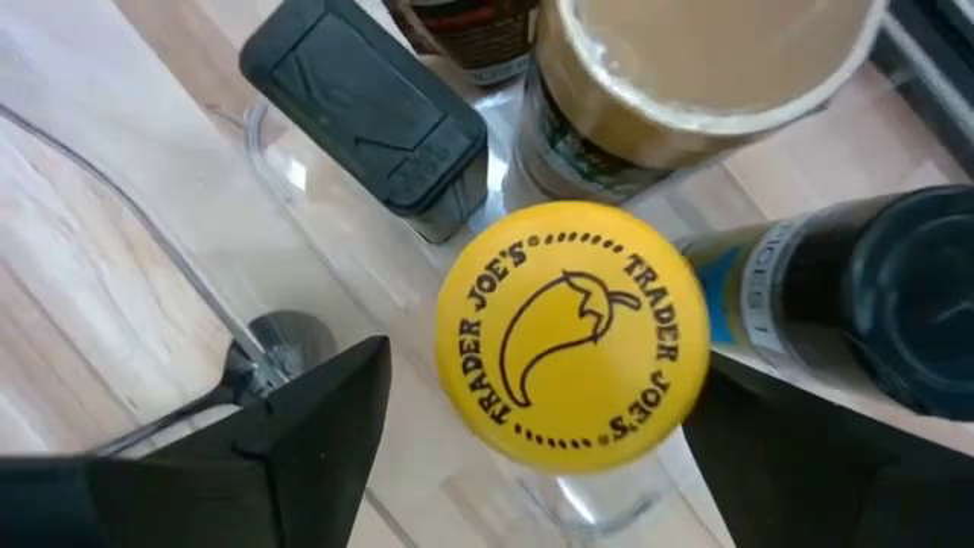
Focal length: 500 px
Input: Using the camera's axis convention (x right, y down, z forward), give the vector in cm that goes from the gripper's fingertips to the yellow-lidded jar.
Output: [0.4, -0.9, -2.6]
Input: Taking the camera as the origin, where is the pale lid? Express it as x, y, z in cm along x right, y down, z forward.
Output: [3.8, -3.7, 8.5]
Input: Describe the dark-capped bottle's position with the gripper's fingertips as the reference point: three values x, y, z in cm, camera axes x right, y down, z forward.
Output: [6.5, -1.6, -1.8]
